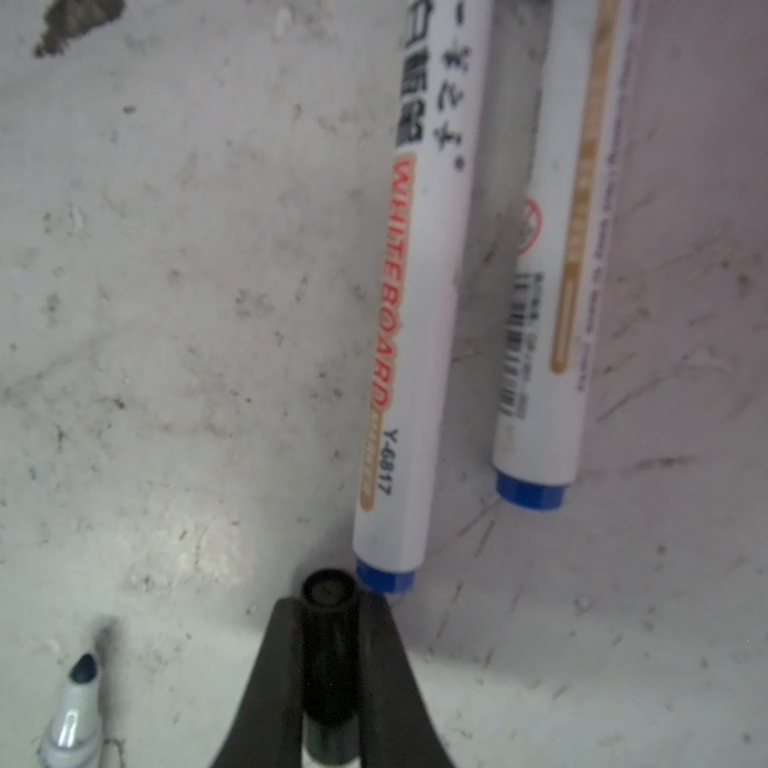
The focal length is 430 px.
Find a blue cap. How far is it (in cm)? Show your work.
Location: (387, 582)
Opposite edges: (357, 572), (412, 585)
Size in the image = sqrt((412 - 357)^2 + (585 - 572)^2) = 57 px
True size ≈ 1.1 cm
Distance from the camera = focal length * true size / size in the image = 430 * 1.1 / 57 = 8.3 cm
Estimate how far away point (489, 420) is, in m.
0.088
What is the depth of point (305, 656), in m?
0.085
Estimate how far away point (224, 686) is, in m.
0.103
